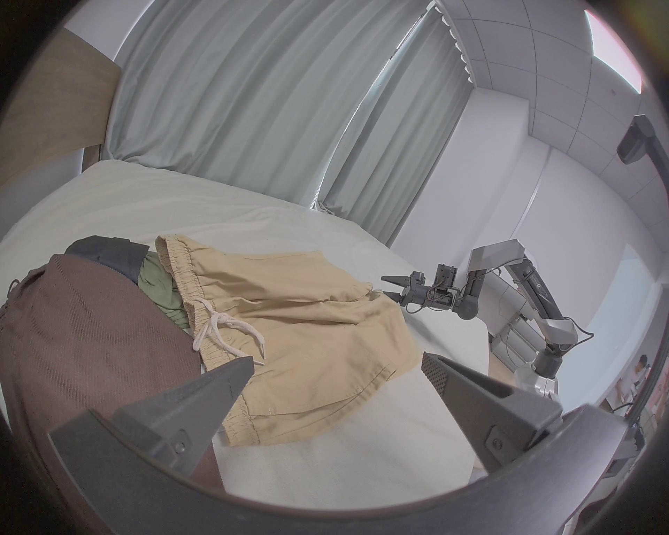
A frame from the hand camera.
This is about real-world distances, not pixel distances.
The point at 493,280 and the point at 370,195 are 6 ft apart.
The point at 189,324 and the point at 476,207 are 8 ft apart.
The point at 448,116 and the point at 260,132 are 7 ft apart.
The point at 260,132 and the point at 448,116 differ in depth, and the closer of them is the point at 260,132.
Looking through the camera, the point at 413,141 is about 5 ft away.
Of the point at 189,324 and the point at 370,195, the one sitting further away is the point at 370,195.
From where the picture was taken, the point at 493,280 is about 6 ft away.
